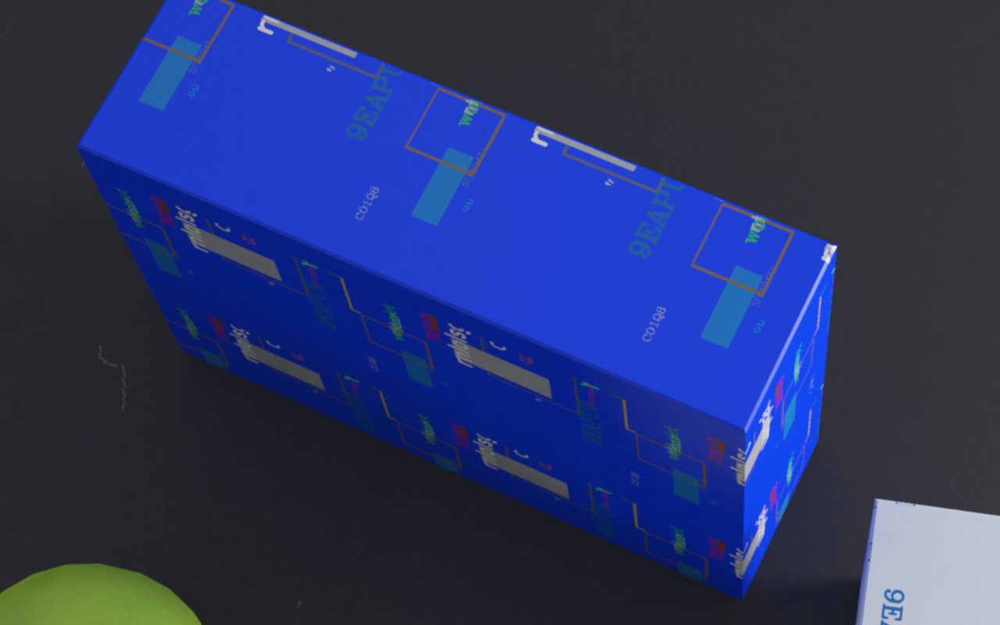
Relative to the camera, the box @ (470, 284) sits at a depth of 67.9cm.
From where the picture was taken, the spot at (846, 93) is about 86.3cm away.
The estimated depth of the spot at (987, 499) from the camera is 80.2cm.
A string stretched from the spot at (541, 380) to the box @ (470, 284) would measure 3.7cm.
For the spot at (181, 211) versus the spot at (696, 25), the deeper object is the spot at (696, 25).
